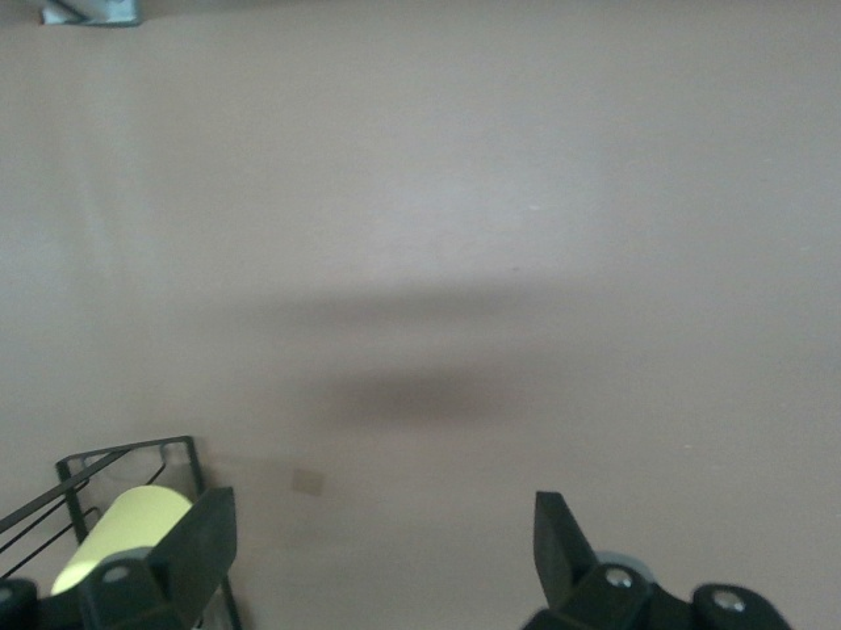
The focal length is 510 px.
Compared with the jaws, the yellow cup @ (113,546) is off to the left.
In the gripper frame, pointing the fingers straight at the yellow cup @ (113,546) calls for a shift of 7.4 inches to the left and 4.2 inches down.
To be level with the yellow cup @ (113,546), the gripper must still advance 6.0 inches.
